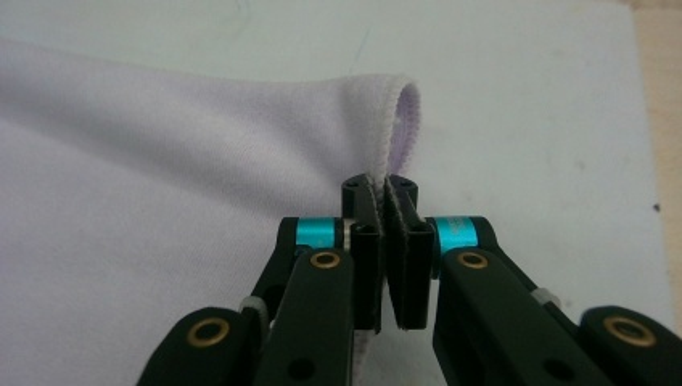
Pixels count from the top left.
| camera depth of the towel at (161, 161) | 14.6 cm |
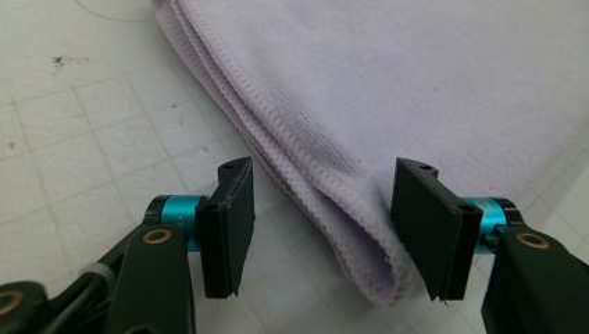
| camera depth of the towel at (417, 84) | 17.0 cm |
